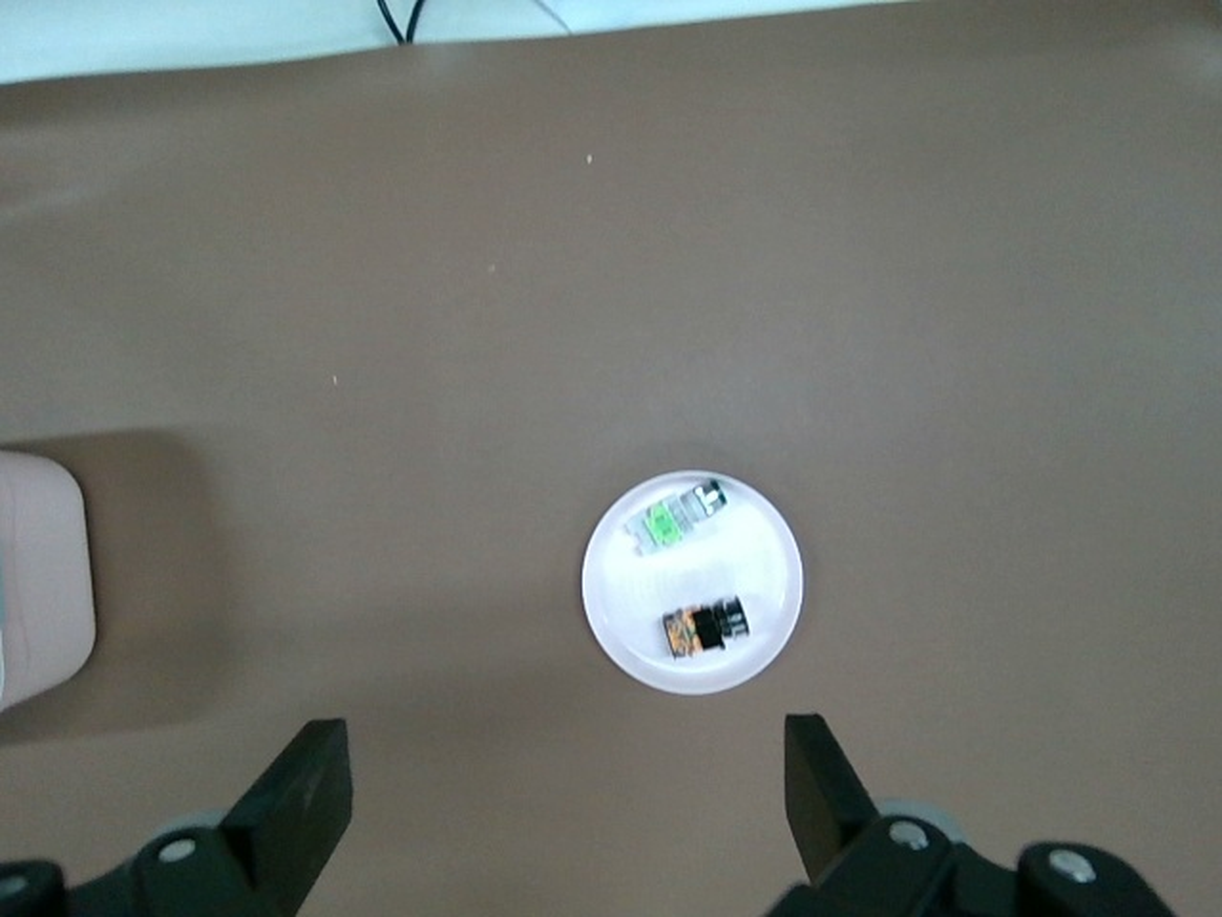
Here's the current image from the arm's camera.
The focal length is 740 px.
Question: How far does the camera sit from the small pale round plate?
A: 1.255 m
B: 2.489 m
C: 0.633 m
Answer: C

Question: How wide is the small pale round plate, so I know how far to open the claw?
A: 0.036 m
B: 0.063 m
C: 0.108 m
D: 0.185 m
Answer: D

